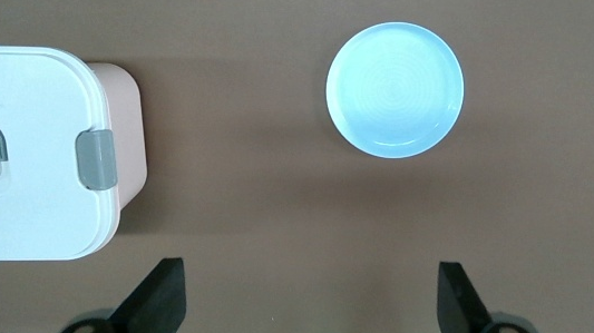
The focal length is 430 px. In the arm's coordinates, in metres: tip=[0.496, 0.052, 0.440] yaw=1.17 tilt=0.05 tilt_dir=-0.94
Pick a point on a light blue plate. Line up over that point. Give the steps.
Light blue plate: at (393, 85)
Going straight down, the gripper lands at: (341, 107)
Error right in the image: about 0.072 m
Error up in the image: about 0.030 m
Image right, in the arm's axes = (cos(yaw), sin(yaw)) = (cos(1.17), sin(1.17)) = (0.390, 0.921)
Image up, in the arm's axes = (-sin(yaw), cos(yaw)) = (-0.921, 0.390)
Move = error right * image right + error up * image up = 0.072 * (0.390, 0.921) + 0.030 * (-0.921, 0.390) = (0.000, 0.078) m
Goal = tip + move = (0.496, 0.052) + (0.000, 0.078) = (0.496, 0.130) m
Length of the move = sqrt(0.000^2 + 0.078^2) = 0.078 m
Lined up before moving (within 0.02 m)? 0.078 >= 0.02, so no
